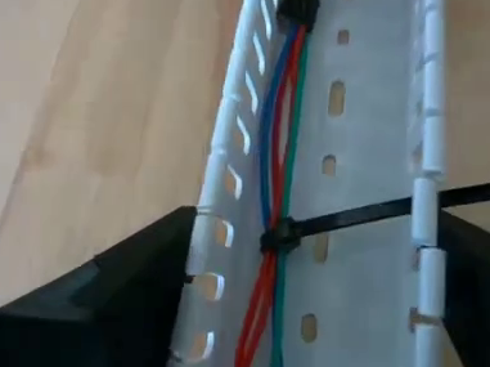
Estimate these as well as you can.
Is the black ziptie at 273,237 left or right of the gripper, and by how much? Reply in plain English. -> In the left-right direction, the black ziptie at 273,237 is displaced from the claw by 0.009 m to the left.
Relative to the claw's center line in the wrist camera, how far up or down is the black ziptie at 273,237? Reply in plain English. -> In the gripper frame, the vertical correction needed to align with the black ziptie at 273,237 is 0.012 m down.
